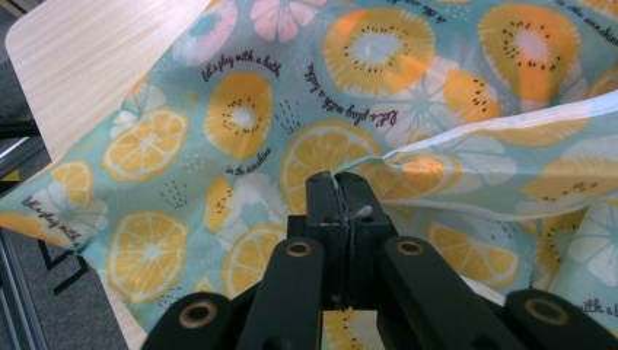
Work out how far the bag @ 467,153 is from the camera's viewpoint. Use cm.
10.2cm
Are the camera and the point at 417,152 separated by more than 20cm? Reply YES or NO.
NO
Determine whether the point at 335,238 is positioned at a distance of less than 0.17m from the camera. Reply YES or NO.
YES
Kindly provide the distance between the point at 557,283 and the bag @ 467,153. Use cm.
7.4cm
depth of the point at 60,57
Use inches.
10.6in
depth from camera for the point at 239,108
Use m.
0.181m
